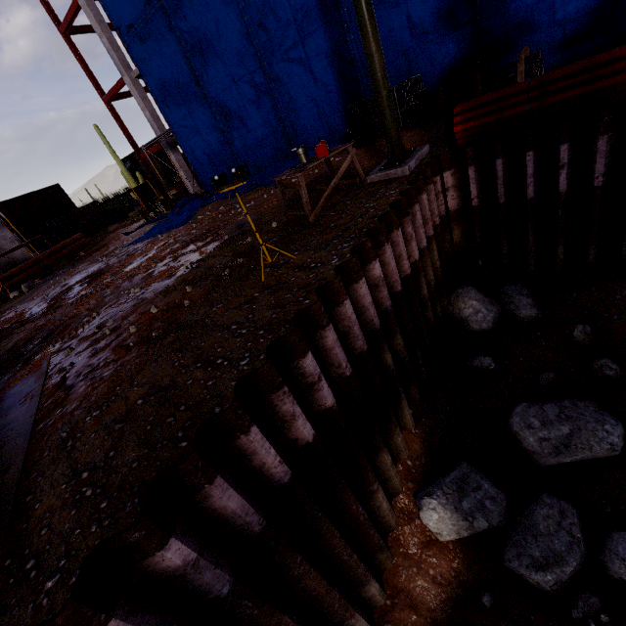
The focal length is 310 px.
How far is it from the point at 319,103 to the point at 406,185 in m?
9.75

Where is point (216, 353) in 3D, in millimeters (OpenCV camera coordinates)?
(-1094, 461, 3555)

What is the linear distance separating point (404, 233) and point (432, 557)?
5.72m

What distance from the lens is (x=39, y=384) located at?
4711mm

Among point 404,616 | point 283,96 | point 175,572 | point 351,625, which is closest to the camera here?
point 175,572

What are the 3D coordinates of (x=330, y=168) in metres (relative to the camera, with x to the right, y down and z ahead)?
(0.39, -3.27, 7.09)

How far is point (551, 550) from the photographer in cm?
460

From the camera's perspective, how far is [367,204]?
588cm

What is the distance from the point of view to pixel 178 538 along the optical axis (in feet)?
7.83

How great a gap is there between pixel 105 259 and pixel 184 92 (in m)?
9.84

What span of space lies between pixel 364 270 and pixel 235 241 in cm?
365

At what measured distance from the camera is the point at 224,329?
3988 mm

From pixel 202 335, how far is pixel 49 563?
94.4 inches

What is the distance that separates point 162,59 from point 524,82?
17.4m

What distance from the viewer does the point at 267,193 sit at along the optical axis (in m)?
11.3

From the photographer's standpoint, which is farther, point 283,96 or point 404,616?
point 283,96

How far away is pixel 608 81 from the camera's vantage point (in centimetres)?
489

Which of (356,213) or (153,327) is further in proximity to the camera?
(356,213)

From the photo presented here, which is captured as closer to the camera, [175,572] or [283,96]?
[175,572]

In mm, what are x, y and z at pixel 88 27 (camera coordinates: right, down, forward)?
(-15532, -19727, 21656)

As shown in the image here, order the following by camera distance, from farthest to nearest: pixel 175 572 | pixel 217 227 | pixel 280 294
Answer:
1. pixel 217 227
2. pixel 280 294
3. pixel 175 572

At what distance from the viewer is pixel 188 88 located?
52.5ft

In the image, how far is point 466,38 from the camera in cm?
969
